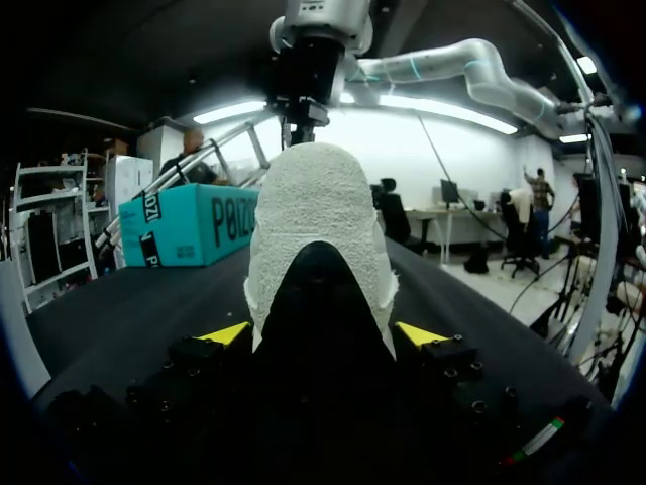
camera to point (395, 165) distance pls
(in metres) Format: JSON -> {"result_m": 3.072}
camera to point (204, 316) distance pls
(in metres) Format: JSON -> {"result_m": 0.180}
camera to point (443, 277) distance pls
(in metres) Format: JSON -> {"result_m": 0.252}
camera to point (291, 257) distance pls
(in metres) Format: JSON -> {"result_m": 0.085}
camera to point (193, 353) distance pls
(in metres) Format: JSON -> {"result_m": 0.060}
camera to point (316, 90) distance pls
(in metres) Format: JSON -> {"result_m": 0.182}
